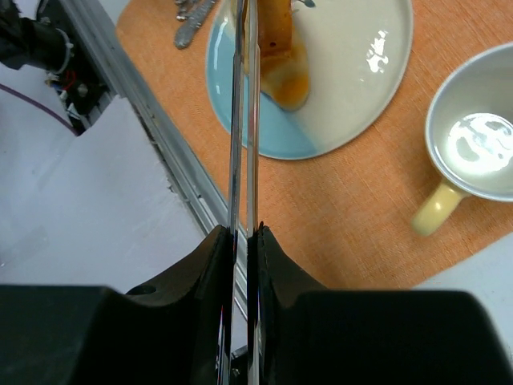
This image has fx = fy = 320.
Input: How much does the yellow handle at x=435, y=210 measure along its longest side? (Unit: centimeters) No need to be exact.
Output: 3 centimeters
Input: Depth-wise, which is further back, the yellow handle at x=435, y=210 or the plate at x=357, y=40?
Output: the plate
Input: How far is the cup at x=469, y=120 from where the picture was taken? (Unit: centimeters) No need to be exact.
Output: 24 centimeters
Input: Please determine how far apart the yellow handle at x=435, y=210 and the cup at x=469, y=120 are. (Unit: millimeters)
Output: 104 millimeters
